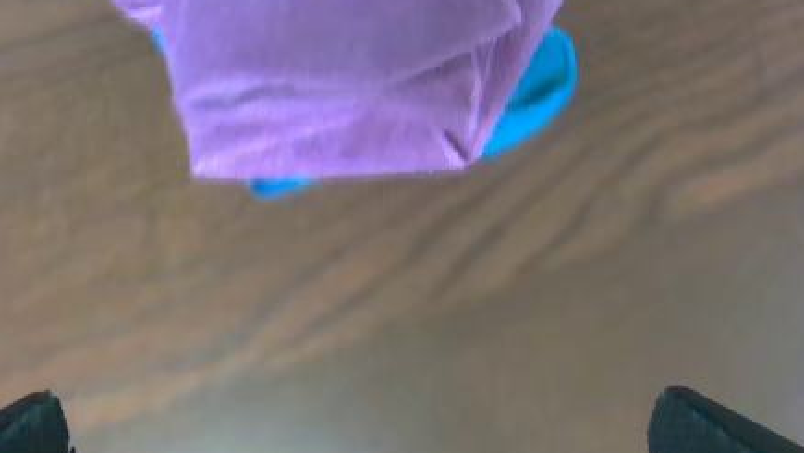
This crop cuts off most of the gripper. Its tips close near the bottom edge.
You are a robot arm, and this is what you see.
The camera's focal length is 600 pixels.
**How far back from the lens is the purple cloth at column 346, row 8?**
About 27.0 centimetres

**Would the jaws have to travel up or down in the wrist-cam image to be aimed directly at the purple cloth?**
Up

